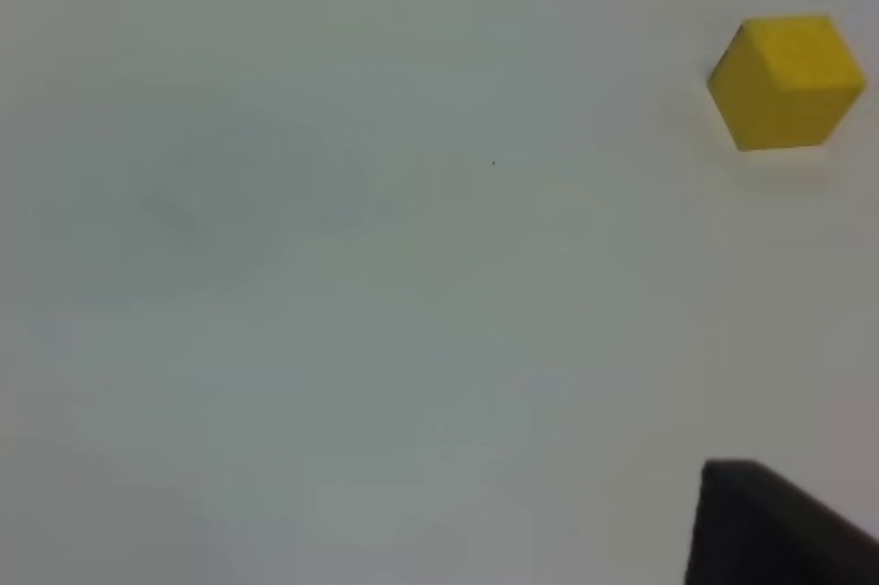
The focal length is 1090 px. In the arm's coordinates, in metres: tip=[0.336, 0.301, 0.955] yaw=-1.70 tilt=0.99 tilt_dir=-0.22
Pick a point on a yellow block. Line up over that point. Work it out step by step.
Yellow block: at (789, 78)
Going straight down, the gripper lands: below the picture
Error right in the picture ≈ 0.214 m
Error up in the picture ≈ 0.245 m
Picture right, in the arm's axes = (cos(yaw), sin(yaw)) = (cos(-1.70), sin(-1.70)) = (-0.129, -0.992)
Picture up, in the arm's axes = (-sin(yaw), cos(yaw)) = (0.992, -0.129)
Move = error right × picture right + error up × picture up = 0.214 × (-0.129, -0.992) + 0.245 × (0.992, -0.129) = (0.215, -0.244) m
New position = tip + move = (0.336, 0.301) + (0.215, -0.244) = (0.551, 0.057) m
Length of the move = √(0.215² + (-0.244)²) = 0.325 m
Lined up already (within 0.02 m)? 0.325 ≥ 0.02, so no
